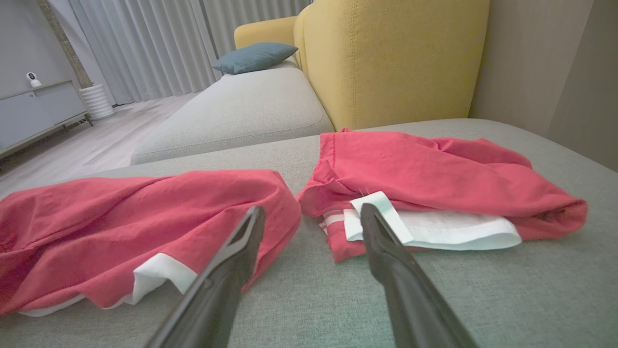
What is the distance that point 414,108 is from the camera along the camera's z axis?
0.54 metres

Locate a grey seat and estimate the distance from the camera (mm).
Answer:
(251, 108), 695 mm

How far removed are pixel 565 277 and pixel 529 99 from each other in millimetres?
431

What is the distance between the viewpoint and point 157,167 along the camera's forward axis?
0.40m

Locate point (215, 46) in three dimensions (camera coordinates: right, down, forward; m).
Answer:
(-1.295, -2.010, 3.218)

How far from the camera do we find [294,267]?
18.9 cm

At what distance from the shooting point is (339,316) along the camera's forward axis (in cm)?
15.8

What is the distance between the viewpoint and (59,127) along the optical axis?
2.15m

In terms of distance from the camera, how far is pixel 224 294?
0.236 feet

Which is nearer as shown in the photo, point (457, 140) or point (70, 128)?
point (457, 140)

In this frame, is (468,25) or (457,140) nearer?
(457,140)

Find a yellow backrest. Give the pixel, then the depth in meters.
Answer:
(386, 58), 0.480 meters

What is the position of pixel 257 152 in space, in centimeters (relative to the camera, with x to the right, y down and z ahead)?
(-8.6, -6.7, 39.1)

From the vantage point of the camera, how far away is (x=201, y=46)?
125.36 inches

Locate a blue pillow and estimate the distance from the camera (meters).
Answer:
[254, 57], 1.539 meters

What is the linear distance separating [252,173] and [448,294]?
166mm

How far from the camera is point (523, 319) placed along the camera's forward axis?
14.2cm

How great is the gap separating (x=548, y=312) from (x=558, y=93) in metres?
0.43

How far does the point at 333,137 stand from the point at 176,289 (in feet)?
0.69

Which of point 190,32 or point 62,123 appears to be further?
point 190,32
